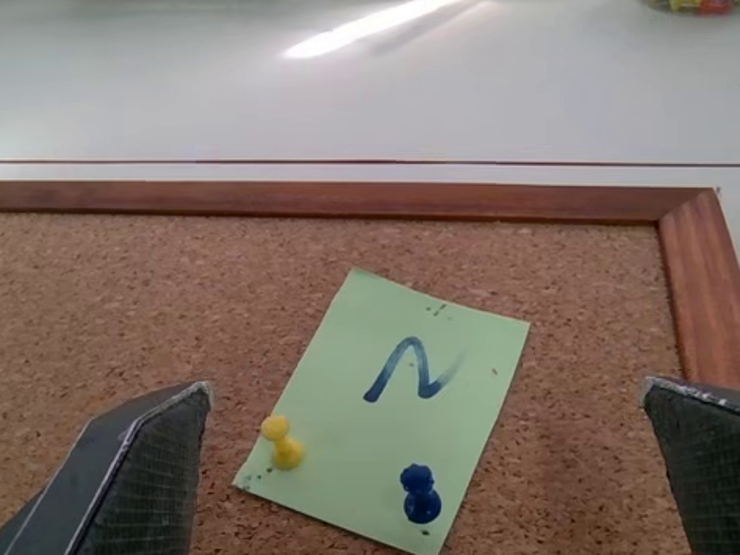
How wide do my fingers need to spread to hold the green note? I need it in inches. 2.1 inches
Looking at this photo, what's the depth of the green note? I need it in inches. 6.0 inches
